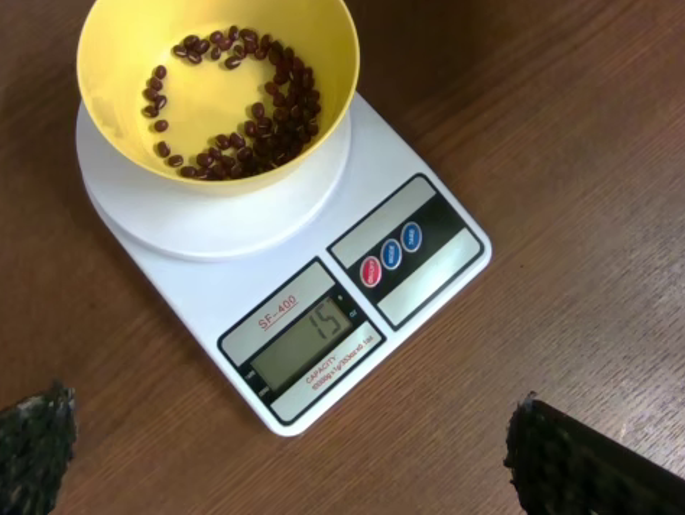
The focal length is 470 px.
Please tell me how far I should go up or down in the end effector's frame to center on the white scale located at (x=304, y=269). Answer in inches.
Down by 1.6 inches
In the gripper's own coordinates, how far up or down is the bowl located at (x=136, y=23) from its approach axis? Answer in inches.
Up by 2.9 inches
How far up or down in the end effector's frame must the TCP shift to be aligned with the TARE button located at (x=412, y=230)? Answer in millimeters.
Down by 26 millimeters
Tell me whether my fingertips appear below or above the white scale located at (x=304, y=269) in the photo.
Below
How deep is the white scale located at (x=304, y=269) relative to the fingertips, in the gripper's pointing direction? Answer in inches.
5.6 inches
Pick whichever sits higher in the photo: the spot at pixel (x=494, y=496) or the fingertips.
The fingertips
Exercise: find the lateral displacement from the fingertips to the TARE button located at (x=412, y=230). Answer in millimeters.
Right by 60 millimeters
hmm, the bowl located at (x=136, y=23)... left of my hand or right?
Left
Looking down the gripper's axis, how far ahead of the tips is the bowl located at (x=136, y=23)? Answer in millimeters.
174 millimeters
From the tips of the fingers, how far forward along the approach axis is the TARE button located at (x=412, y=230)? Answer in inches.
6.3 inches
